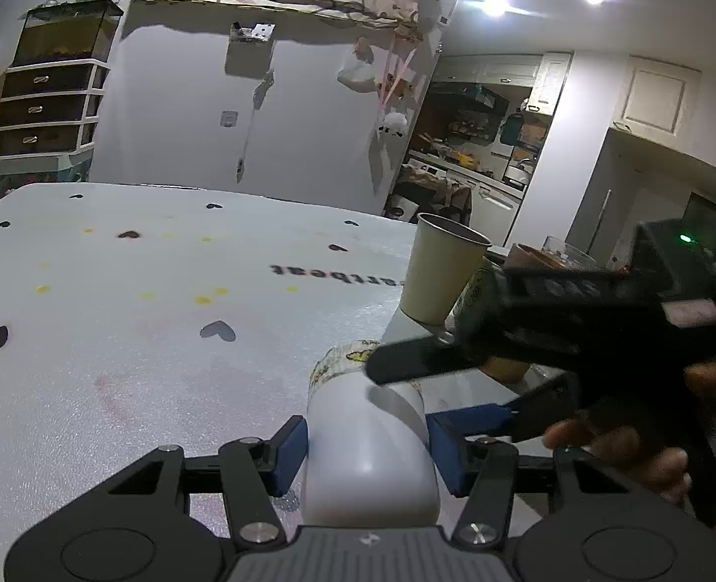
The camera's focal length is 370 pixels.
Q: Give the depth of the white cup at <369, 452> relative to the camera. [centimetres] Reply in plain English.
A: I'd say 11.2 cm.
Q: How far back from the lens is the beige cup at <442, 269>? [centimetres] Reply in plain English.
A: Looks like 35.6 cm.
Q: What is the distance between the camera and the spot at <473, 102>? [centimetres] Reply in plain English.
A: I'd estimate 284.4 cm.
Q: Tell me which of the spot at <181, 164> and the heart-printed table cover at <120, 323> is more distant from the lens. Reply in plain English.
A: The spot at <181, 164>.
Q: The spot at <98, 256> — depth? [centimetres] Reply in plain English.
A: 32.3 cm.
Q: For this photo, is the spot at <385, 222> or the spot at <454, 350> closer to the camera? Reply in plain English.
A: The spot at <454, 350> is the nearer one.
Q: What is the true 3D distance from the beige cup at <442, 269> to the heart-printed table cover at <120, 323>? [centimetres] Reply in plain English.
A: About 29.1 cm.
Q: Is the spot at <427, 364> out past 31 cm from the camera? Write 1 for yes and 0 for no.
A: 0
